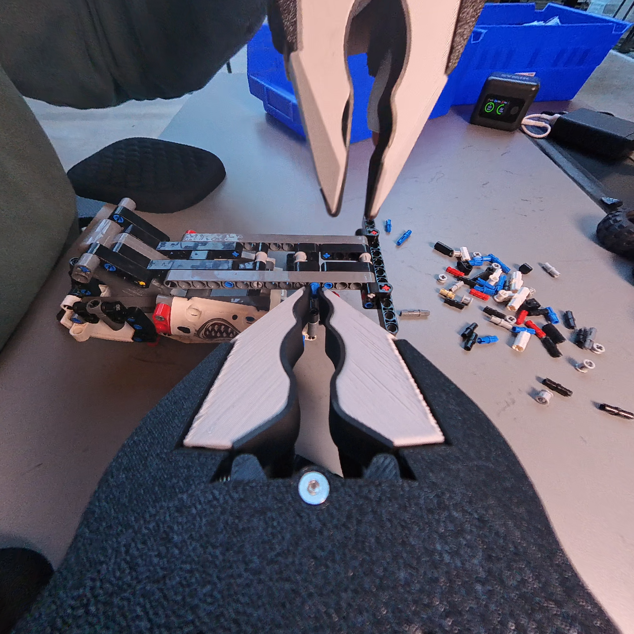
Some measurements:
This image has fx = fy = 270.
Determine whether the spot at <276, 129> is located at a distance greater than 670 mm from the camera. Reply YES or NO.
NO

What is the distance between the camera and the spot at <464, 289>, in millimetres? Tell me briefly.
239 mm or so.

the depth at the spot at <205, 203>, in millimetres? Tell me briefly.
It's about 313 mm away.

depth of the spot at <451, 161>
(Unit: millimetres) Tell me briefly.
It's about 373 mm away.

Checking: how far is the spot at <439, 138> from my camera right now, in millimetres? Tell me briefly.
Estimated at 416 mm.

